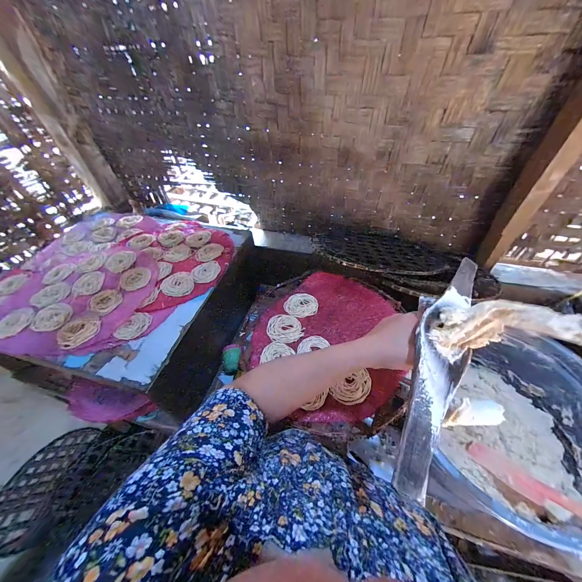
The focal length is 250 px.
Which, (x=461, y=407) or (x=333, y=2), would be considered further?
(x=333, y=2)

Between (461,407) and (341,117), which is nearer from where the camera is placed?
(461,407)

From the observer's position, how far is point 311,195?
88.1 cm

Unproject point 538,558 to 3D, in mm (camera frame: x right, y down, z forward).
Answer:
(452, 490, 450)

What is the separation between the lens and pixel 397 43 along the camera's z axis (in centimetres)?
52.8

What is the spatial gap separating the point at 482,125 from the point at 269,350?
28.62 inches

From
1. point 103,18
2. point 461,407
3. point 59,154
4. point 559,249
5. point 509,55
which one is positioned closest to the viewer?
point 461,407

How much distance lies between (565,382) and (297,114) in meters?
0.923

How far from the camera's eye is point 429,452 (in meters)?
0.207

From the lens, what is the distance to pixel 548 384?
57.8 centimetres

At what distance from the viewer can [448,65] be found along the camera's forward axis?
1.744 ft

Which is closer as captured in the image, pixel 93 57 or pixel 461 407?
pixel 461 407

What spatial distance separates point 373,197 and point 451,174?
216 mm

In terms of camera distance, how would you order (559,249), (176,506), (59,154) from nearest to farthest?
(176,506)
(559,249)
(59,154)

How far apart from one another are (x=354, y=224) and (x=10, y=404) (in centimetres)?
126.0

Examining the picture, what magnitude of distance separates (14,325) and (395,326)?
2.635 feet

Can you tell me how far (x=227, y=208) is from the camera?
112.2 cm

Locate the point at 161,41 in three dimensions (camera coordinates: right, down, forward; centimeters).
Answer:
(-34.4, -66.2, 65.4)

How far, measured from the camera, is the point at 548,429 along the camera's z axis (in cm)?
52.7

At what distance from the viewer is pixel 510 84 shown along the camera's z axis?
527mm

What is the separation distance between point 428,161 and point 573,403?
0.661 metres

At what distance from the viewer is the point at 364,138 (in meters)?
0.680

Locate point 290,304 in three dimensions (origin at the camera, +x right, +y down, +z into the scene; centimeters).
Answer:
(0.0, 3.2, 60.5)
